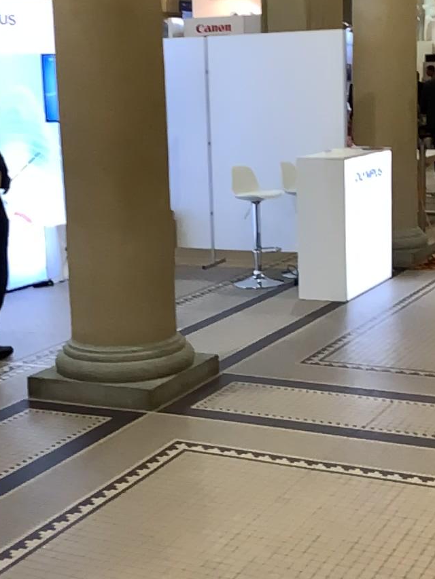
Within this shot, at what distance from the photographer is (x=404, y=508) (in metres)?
3.89

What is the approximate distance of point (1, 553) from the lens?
365 cm

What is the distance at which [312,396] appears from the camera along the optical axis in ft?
16.4

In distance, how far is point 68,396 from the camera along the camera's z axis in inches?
197

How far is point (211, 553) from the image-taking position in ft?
11.8

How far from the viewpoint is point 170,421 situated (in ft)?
15.9

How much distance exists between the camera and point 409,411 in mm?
4767

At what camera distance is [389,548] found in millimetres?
3571
